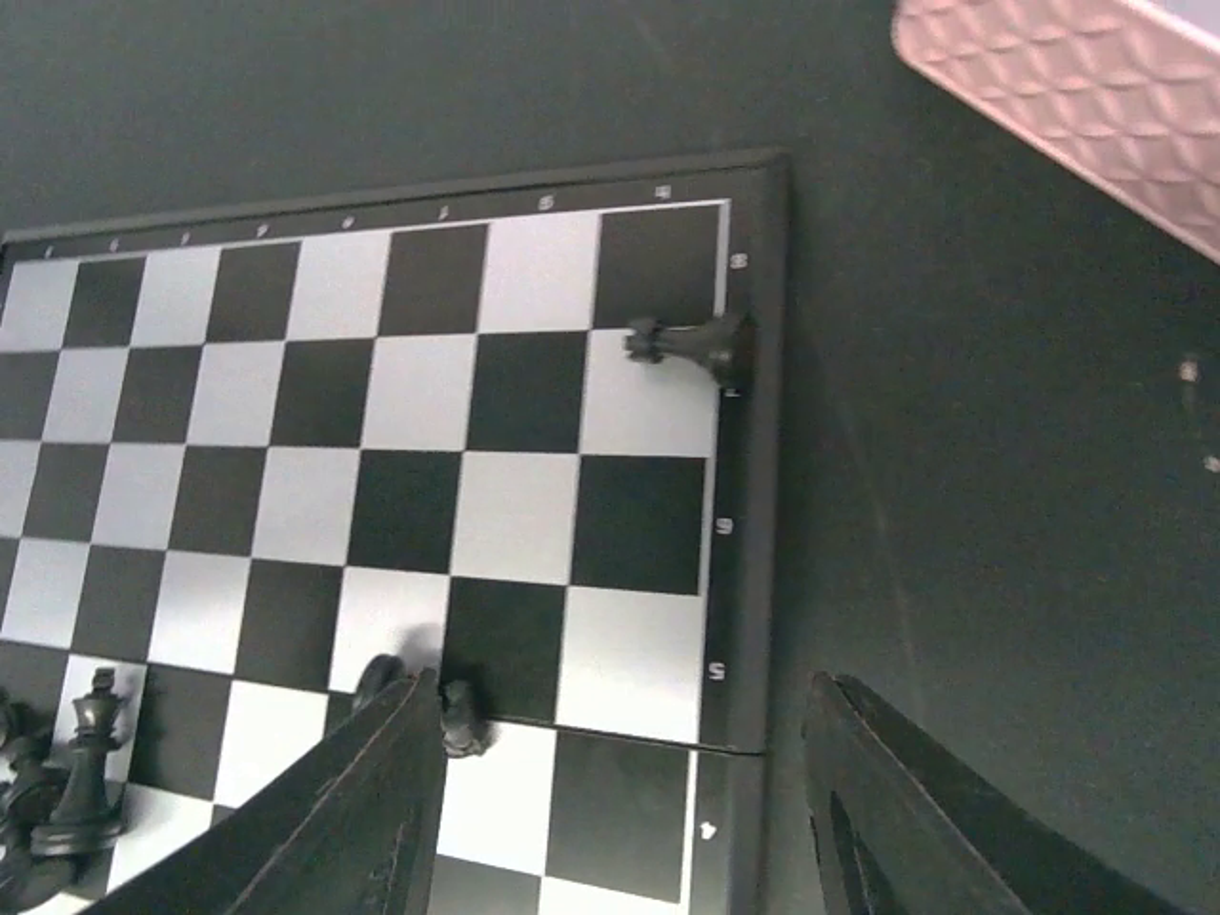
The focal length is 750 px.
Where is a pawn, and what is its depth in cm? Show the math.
Position in the image: (717, 344)
Edge pixels: (628, 350), (753, 350)
Size in the image = 753 - 628 = 125 px
True size: about 2.9 cm
Distance from the camera = focal length * true size / size in the image = 750 * 2.9 / 125 = 17.4 cm
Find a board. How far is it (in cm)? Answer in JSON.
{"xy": [315, 437], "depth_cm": 20.7}
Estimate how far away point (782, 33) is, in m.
0.203
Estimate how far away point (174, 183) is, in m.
0.267
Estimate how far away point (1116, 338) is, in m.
0.163
